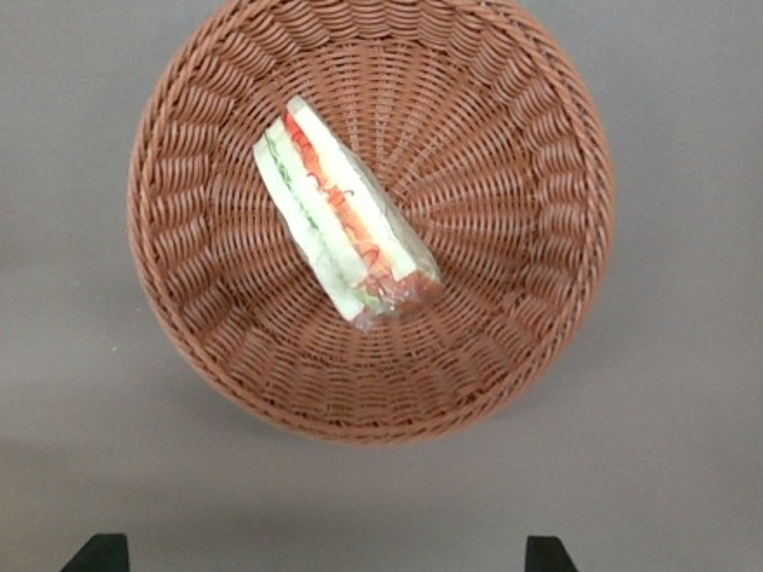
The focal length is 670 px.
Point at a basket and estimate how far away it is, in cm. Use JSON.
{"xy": [437, 78], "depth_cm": 42.1}
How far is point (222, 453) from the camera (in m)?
0.509
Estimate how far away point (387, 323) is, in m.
0.465
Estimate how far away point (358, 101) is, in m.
0.425
